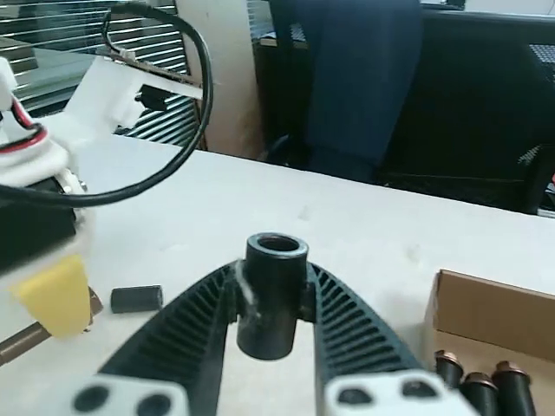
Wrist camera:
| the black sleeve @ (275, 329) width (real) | 2.1cm |
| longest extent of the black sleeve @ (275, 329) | 4.2cm |
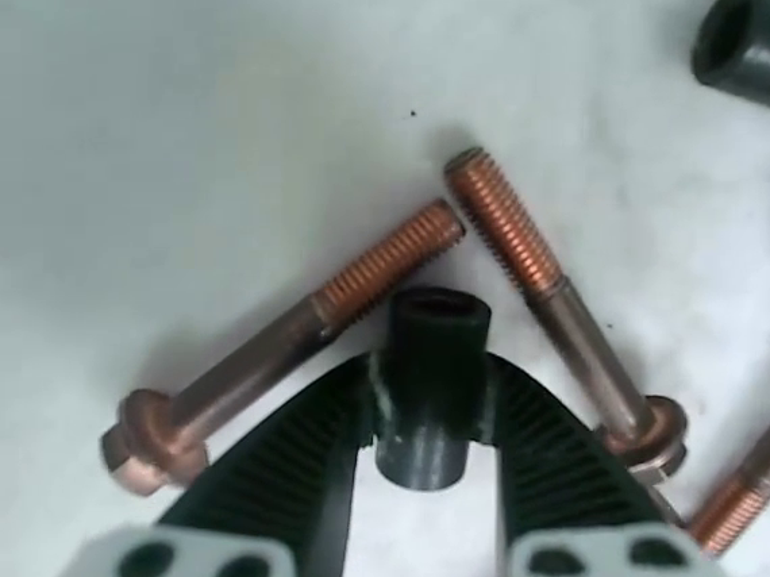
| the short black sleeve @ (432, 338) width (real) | 2.4cm |
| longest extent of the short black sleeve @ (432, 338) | 4.2cm |
